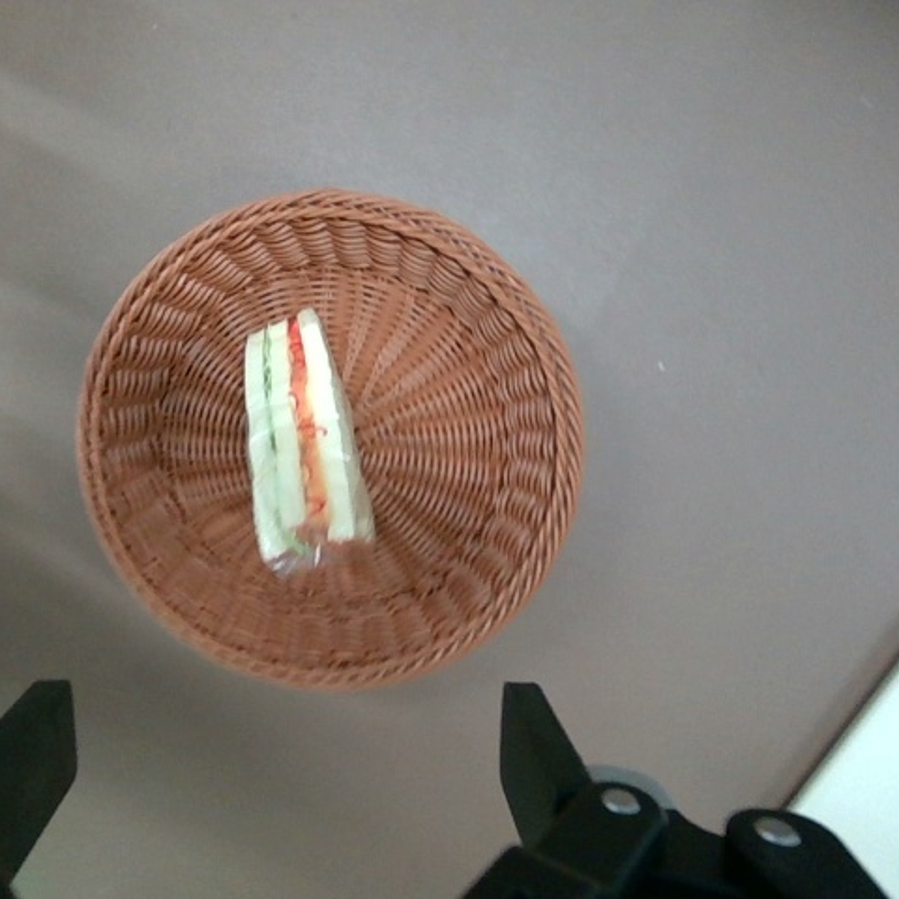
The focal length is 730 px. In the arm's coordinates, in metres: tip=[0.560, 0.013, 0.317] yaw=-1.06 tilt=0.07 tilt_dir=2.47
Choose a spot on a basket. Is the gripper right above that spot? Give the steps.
Basket: pixel (474, 405)
Going straight down, the gripper lands at: (346, 487)
Gap right in the picture ≈ 0.075 m
Gap up in the picture ≈ 0.029 m
Picture right, in the arm's axes = (cos(yaw), sin(yaw)) = (cos(-1.06), sin(-1.06)) = (0.489, -0.872)
Picture up, in the arm's axes = (-sin(yaw), cos(yaw)) = (0.872, 0.489)
Move = gap right × picture right + gap up × picture up = 0.075 × (0.489, -0.872) + 0.029 × (0.872, 0.489) = (0.062, -0.051) m
Target = tip + move = (0.560, 0.013) + (0.062, -0.051) = (0.622, -0.038) m
Length of the move = √(0.062² + (-0.051)²) = 0.080 m
Lined up (within 0.02 m)? 0.080 ≥ 0.02, so no
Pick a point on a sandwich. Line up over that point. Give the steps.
Sandwich: pixel (302, 442)
Going straight down, the gripper lands at: (346, 487)
Gap right in the picture ≈ -0.022 m
Gap up in the picture ≈ 0.019 m
Picture right, in the arm's axes = (cos(yaw), sin(yaw)) = (cos(-1.06), sin(-1.06)) = (0.489, -0.872)
Picture up, in the arm's axes = (-sin(yaw), cos(yaw)) = (0.872, 0.489)
Move = gap right × picture right + gap up × picture up = -0.022 × (0.489, -0.872) + 0.019 × (0.872, 0.489) = (0.006, 0.028) m
Target = tip + move = (0.560, 0.013) + (0.006, 0.028) = (0.566, 0.041) m
Length of the move = √(0.006² + 0.028²) = 0.029 m
Lined up to begin with (within 0.02 m)? 0.029 ≥ 0.02, so no
